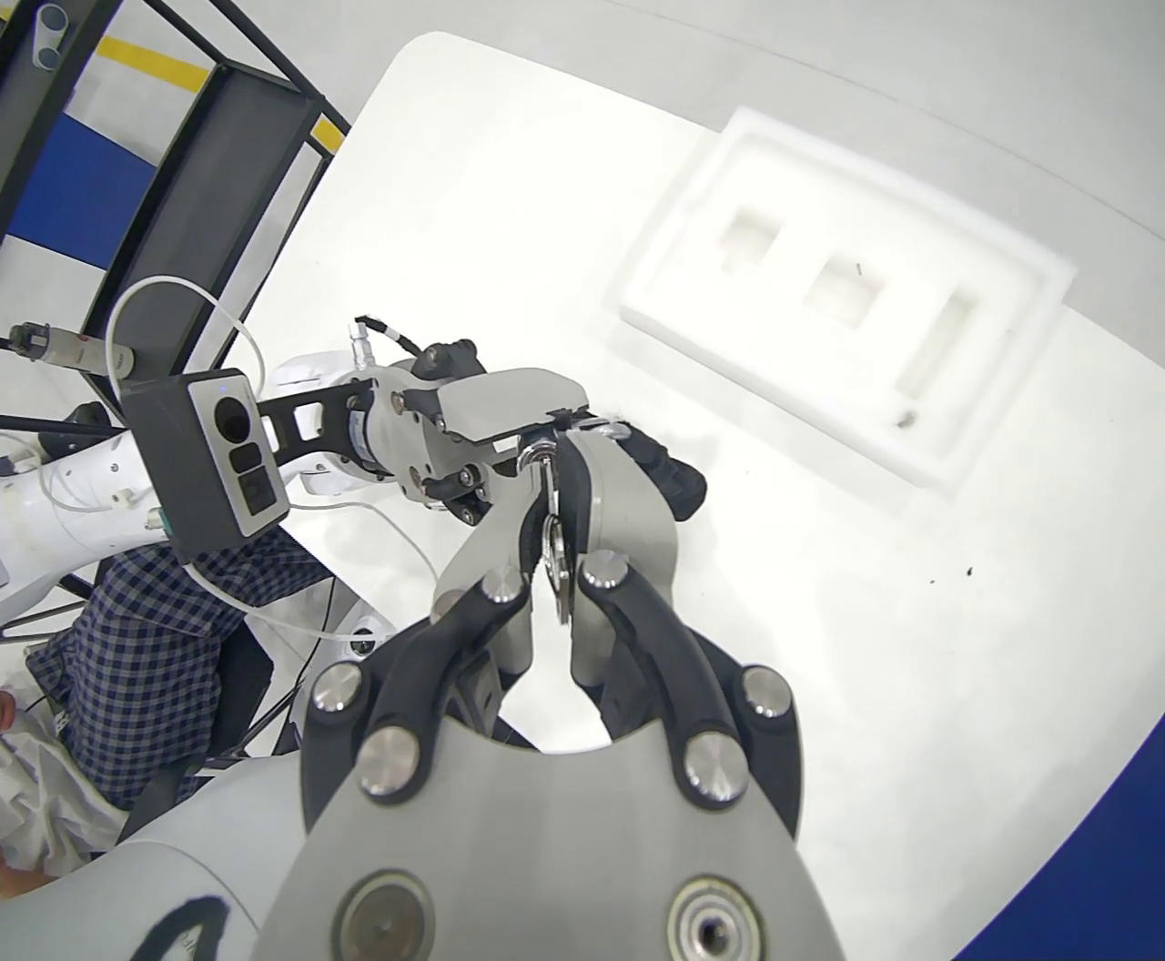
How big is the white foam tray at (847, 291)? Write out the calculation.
Actual size ~ 31.6 cm
Edge pixels: (680, 196), (1017, 386)
Size in the image = sqrt((1017 - 680)**2 + (386 - 196)**2) = 387 px
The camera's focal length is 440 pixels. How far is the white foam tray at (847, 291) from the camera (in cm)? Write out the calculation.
Depth = focal length * actual size / size in the image = 440 * 31.6 / 387 = 35.9 cm
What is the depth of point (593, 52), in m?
1.108
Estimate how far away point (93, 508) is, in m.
0.252
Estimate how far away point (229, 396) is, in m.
0.170
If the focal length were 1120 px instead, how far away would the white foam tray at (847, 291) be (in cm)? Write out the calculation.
Depth = focal length * actual size / size in the image = 1120 * 31.6 / 387 = 91.5 cm
